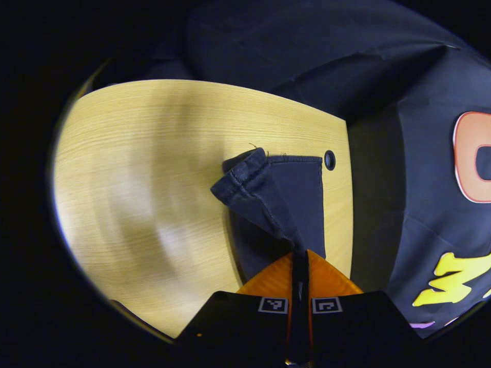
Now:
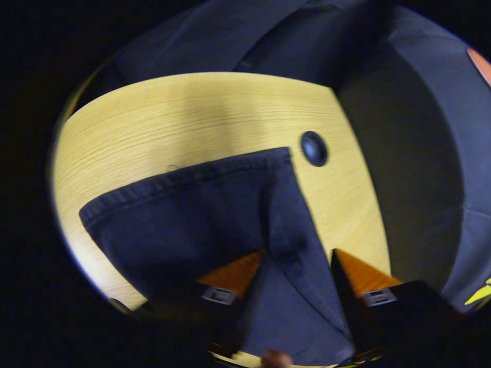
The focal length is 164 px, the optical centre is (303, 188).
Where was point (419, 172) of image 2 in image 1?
[383, 187]
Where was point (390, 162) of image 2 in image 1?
[366, 178]
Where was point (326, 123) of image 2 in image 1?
[338, 147]
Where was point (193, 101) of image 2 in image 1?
[288, 120]
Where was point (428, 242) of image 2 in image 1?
[380, 234]
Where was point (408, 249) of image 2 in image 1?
[365, 237]
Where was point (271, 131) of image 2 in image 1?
[315, 147]
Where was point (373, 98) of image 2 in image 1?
[371, 138]
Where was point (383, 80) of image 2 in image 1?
[381, 129]
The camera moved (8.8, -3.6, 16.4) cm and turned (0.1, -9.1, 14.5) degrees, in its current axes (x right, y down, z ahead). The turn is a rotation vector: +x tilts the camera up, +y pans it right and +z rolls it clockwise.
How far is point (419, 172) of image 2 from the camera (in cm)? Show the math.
Same point in image 1: (383, 187)
Lens distortion: too large to triangulate
Depth ≈ 22.4 cm
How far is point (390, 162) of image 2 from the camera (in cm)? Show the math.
Same point in image 1: (366, 178)
Lens distortion: too large to triangulate
Depth ≈ 26.5 cm
